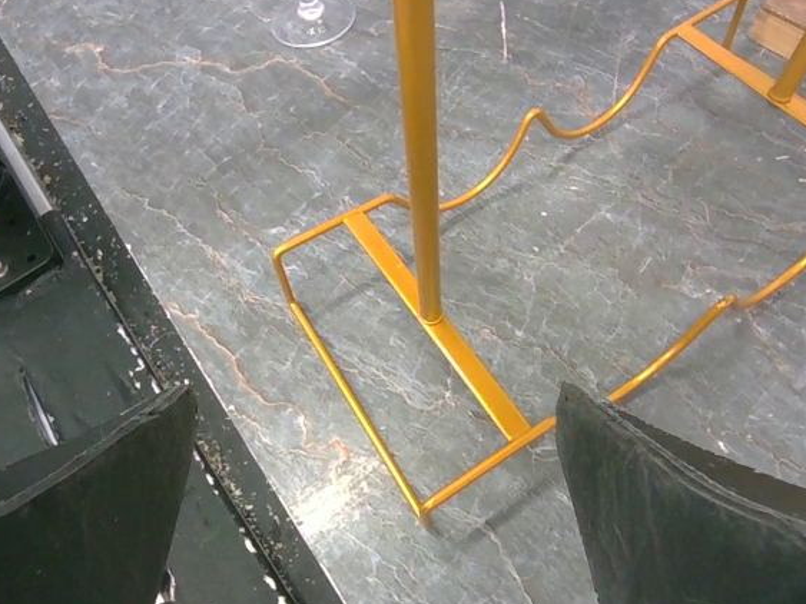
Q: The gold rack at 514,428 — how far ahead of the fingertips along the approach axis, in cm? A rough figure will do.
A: Around 5 centimeters forward.
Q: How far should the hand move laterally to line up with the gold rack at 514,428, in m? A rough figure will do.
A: It's 0.06 meters right.
